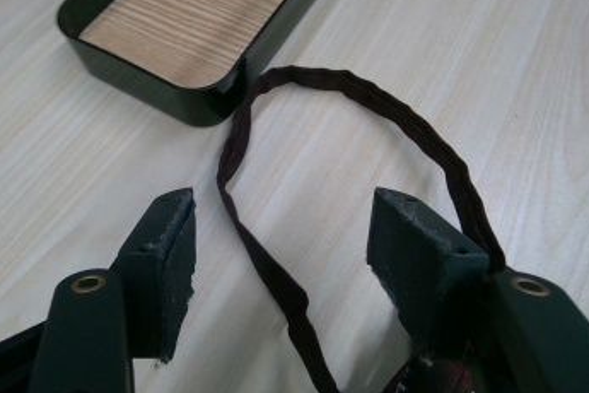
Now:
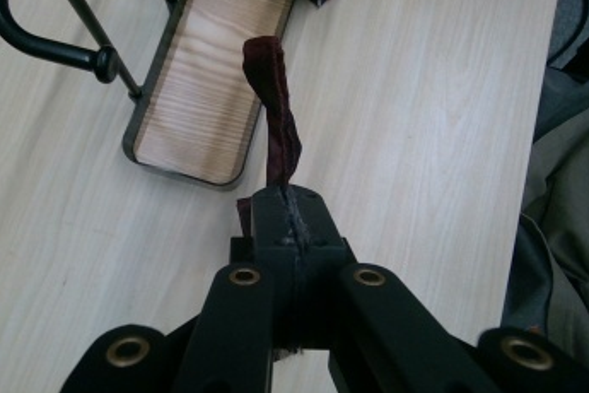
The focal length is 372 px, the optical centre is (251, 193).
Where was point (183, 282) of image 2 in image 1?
[76, 250]
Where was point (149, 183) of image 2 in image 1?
[87, 92]
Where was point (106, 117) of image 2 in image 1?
hidden
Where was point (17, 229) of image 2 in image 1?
out of view
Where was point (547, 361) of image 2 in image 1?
on the gripper
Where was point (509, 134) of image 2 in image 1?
out of view
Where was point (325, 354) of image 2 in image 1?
out of view
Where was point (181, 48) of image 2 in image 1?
out of view
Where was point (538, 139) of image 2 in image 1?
out of view
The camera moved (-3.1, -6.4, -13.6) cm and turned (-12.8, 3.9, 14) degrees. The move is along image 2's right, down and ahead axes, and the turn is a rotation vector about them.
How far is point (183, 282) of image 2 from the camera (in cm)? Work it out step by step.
Same point in image 1: (76, 250)
Lens distortion: small
Corrected for the turn = (76, 250) rotated by (12.8, -3.9, -14) degrees = (58, 212)
Disparity in x = 58 - 183 = -125 px
Pixels from centre = 58 - 251 = -193 px
Depth = (focal length × move right - pixels from centre × move ahead) / disparity = (372 × (-3.1) - (-193) × (-13.6)) / (-125) = (-1153.2 - 2624.8) / (-125) = -3778 / (-125) = 30.2 cm
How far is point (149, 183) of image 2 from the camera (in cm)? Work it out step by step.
Same point in image 1: (87, 92)
Lens distortion: small
Corrected for the turn = (87, 92) rotated by (12.8, -3.9, -14) degrees = (8, 44)
Disparity in x = 8 - 149 = -141 px
Pixels from centre = 8 - 251 = -243 px
Depth = (focal length × move right - pixels from centre × move ahead) / disparity = (372 × (-3.1) - (-243) × (-13.6)) / (-141) = (-1153.2 - 3304.8) / (-141) = -4458 / (-141) = 31.6 cm
